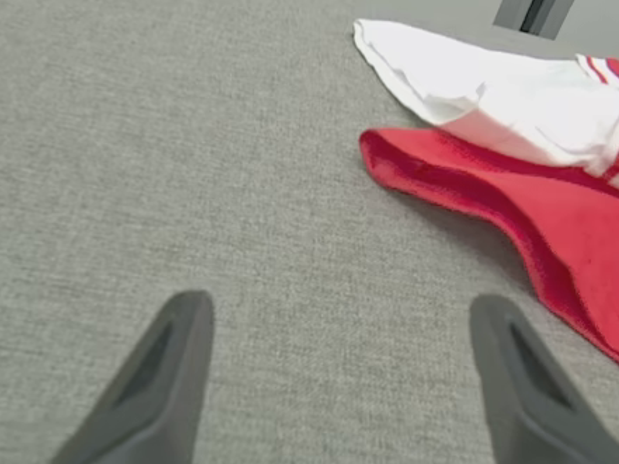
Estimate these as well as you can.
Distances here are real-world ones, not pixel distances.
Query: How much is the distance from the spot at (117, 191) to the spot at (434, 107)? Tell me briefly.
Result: About 4.7 in.
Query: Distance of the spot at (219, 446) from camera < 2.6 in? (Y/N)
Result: N
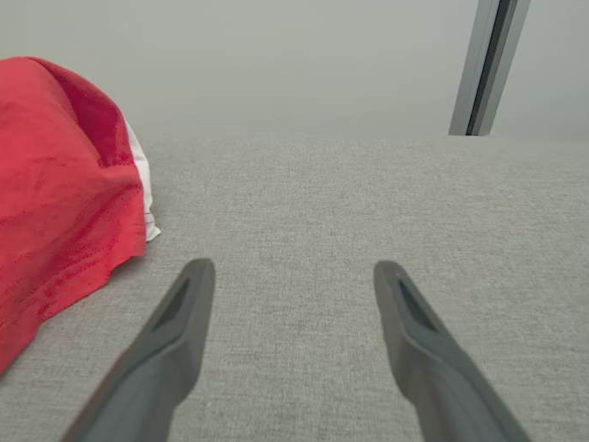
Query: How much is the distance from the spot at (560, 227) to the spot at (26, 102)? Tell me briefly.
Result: About 12.1 in.
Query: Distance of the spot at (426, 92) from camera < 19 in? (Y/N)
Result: N
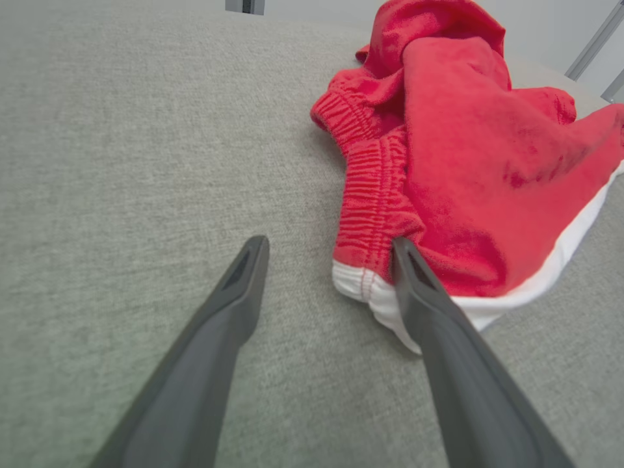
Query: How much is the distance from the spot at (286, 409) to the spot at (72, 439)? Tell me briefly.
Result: About 2.1 in.
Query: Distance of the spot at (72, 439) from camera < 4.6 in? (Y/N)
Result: Y
